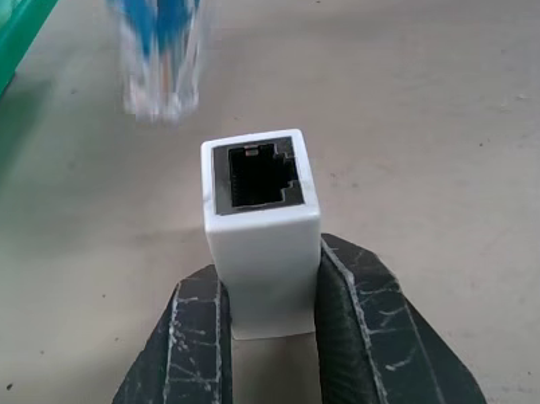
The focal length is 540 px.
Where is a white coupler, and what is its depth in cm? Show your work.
Position in the image: (258, 236)
Edge pixels: (208, 243), (320, 228)
Span in pixels = √((320 − 208)² + (243 − 228)²) = 113 px
Actual span ≈ 1.7 cm
Depth = focal length × actual span / span in pixels = 540 × 1.7 / 113 = 8.1 cm
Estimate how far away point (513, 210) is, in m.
0.11
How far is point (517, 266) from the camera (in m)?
0.10
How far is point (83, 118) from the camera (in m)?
0.15
